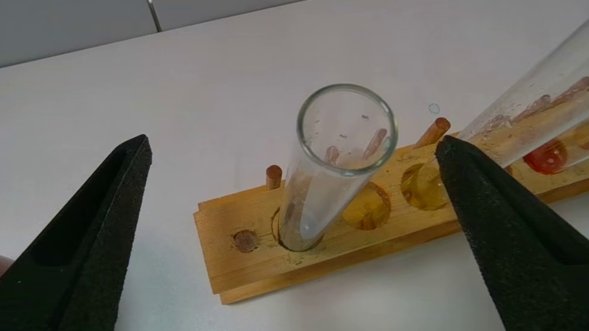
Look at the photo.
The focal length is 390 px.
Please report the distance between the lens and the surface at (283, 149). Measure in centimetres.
28.2 cm.
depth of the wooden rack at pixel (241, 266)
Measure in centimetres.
16.3 cm.
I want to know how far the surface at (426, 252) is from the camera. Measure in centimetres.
26.1 cm.
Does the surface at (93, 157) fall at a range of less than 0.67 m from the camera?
Yes.
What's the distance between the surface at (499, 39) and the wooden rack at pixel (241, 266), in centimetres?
30.0 cm.
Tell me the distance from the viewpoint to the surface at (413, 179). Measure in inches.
7.1 in.
